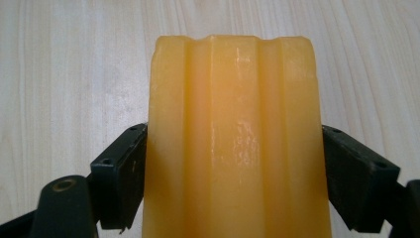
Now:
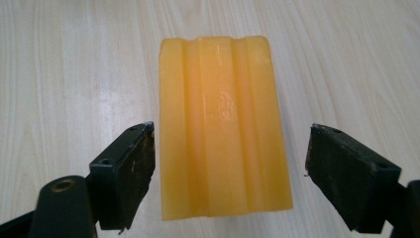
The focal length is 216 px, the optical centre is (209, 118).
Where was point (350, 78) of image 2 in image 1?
[405, 90]
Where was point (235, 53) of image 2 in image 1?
[262, 59]
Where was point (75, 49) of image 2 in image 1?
[66, 39]
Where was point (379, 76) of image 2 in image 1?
out of view
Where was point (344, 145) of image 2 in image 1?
on the gripper
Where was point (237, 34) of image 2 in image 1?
[261, 27]
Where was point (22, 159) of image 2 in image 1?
out of view
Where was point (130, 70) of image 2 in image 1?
[128, 68]
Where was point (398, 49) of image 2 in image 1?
out of view
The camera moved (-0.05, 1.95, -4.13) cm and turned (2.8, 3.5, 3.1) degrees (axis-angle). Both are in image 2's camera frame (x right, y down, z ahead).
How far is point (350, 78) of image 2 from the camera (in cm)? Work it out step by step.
Match in image 1: (405, 90)
Lens distortion: small
Corrected for the turn = (405, 90) rotated by (-2.8, -3.5, -3.1) degrees = (380, 92)
Disparity in x = 380 − 350 = 30 px
Pixels from centre = 380 − 209 = 171 px
Depth = (focal length × move right − pixels from centre × move ahead) / disparity = (216 × (-0.05) − 171 × (-4.13)) / 30 = (-10.8 − (-706.23)) / 30 = 695.43 / 30 = 23.2 cm
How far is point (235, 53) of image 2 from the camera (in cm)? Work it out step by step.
Match in image 1: (262, 59)
Lens distortion: small
Corrected for the turn = (262, 59) rotated by (-2.8, -3.5, -3.1) degrees = (245, 69)
Disparity in y = 69 − 53 = 16 px
Pixels from centre = 69 − 118 = -49 px
Depth = (focal length × move down − pixels from centre × move ahead) / disparity = (216 × 1.95 − (-49) × (-4.13)) / 16 = (421.2 − 202.37) / 16 = 218.83 / 16 = 13.7 cm
